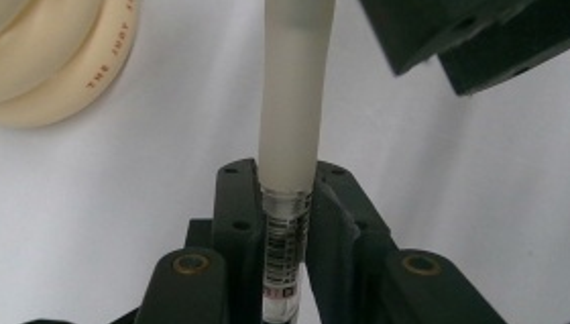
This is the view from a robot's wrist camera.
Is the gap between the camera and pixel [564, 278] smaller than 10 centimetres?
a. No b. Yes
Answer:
a. No
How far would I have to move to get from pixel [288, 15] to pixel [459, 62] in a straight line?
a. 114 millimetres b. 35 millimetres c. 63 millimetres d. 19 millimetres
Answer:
b. 35 millimetres
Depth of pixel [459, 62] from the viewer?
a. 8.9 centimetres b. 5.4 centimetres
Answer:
a. 8.9 centimetres
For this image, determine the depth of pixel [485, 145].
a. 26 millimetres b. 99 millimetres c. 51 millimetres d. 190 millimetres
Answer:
d. 190 millimetres
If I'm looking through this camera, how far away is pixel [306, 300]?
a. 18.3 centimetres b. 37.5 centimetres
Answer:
a. 18.3 centimetres
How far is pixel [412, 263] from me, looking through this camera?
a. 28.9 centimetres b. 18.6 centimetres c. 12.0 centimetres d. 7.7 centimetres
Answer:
d. 7.7 centimetres
